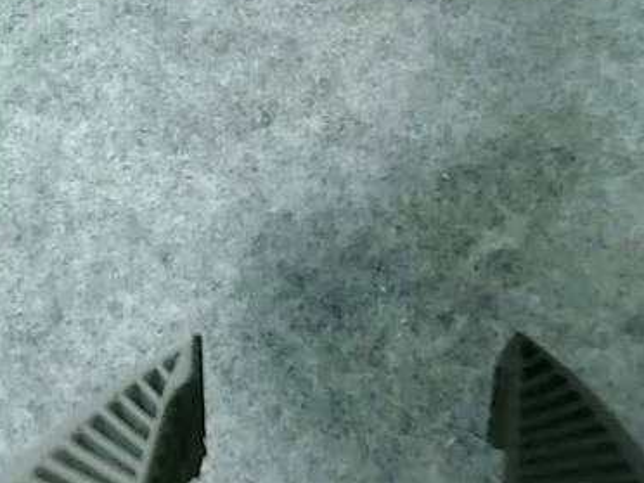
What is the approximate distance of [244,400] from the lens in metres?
0.14

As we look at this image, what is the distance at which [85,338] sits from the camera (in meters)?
0.14

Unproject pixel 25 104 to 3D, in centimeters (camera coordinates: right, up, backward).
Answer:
(-5.5, 2.6, -14.4)

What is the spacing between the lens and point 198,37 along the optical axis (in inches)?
5.58

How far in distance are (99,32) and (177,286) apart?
0.161 feet

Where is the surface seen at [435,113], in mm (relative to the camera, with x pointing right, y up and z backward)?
(20, 23, -142)

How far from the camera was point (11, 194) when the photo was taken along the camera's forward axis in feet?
0.47

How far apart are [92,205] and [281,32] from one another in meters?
0.05

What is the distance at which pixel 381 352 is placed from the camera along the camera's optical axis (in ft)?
0.47

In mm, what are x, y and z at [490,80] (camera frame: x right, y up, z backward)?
(30, 28, -141)

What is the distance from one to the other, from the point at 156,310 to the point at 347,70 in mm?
56

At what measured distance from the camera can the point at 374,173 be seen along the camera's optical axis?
0.14 meters

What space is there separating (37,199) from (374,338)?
68 millimetres

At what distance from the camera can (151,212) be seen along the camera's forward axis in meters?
0.14

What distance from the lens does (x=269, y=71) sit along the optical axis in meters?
0.14

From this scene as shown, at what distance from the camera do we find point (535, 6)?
0.460ft

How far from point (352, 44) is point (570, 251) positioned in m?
0.05

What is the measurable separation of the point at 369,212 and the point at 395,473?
0.155 ft
